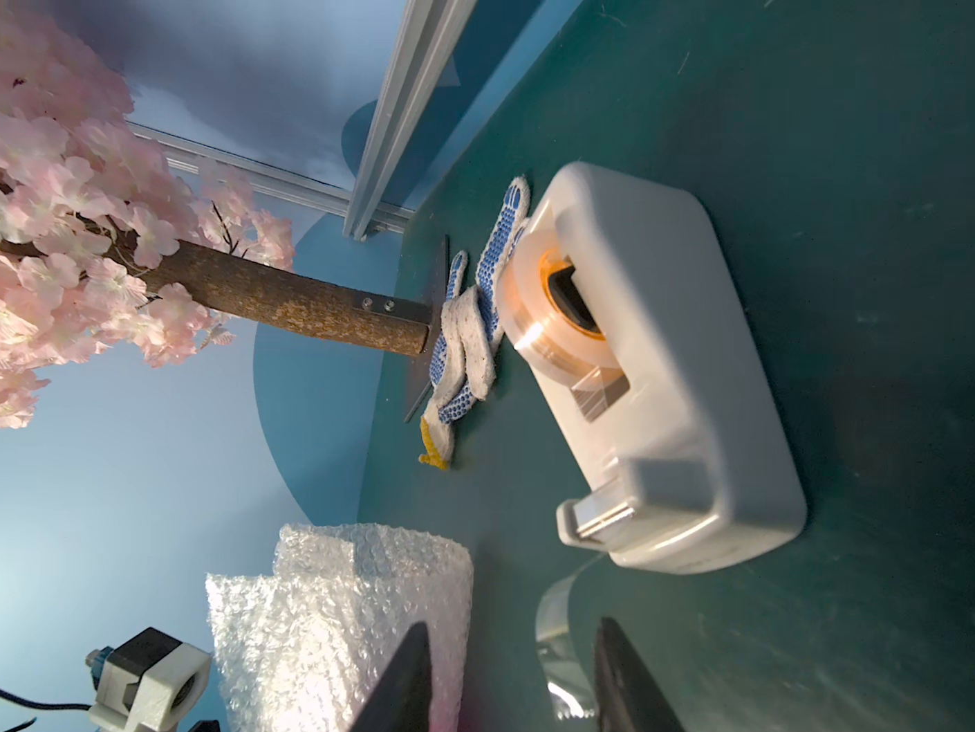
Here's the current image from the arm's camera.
I need the approach-axis distance from the fingertips to the white tape dispenser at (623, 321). ~5.8 centimetres
how much sideways and how much vertical for the gripper to target the white tape dispenser 3.2 centimetres right and 4.9 centimetres up
